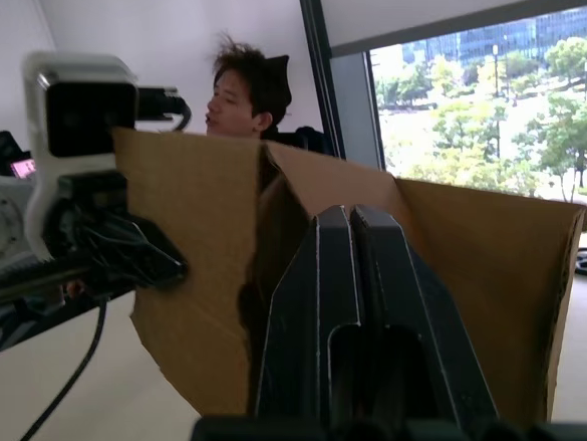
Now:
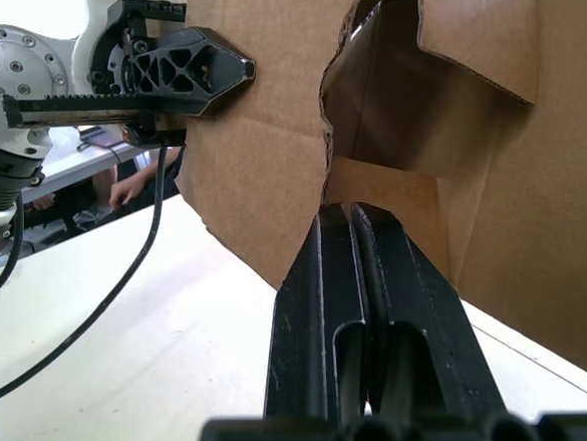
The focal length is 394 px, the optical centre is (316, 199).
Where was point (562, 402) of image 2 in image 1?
out of view
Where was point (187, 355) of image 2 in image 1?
out of view
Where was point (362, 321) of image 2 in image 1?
on the gripper
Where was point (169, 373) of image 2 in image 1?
out of view
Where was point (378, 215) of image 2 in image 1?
on the gripper
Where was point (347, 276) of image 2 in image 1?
on the gripper
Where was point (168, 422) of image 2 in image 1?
out of view
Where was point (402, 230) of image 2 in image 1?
on the gripper
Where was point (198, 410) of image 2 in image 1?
out of view
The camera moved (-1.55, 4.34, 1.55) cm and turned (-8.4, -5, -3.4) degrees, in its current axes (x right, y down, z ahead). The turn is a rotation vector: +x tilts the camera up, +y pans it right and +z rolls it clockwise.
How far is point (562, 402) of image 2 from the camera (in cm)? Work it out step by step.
In image 1: out of view, so can't triangulate
Depth ≈ 22.9 cm
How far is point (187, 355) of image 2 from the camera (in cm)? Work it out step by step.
In image 1: out of view, so can't triangulate
Depth ≈ 34.3 cm
